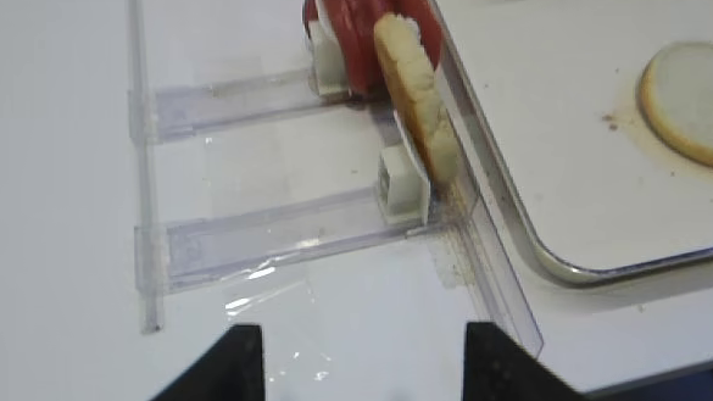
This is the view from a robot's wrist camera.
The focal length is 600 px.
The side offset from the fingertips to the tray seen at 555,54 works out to 12.9 cm to the right.
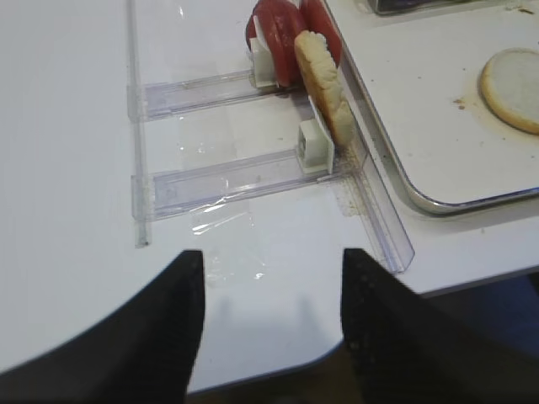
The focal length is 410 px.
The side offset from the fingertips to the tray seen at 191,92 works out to 7.1 cm to the left.
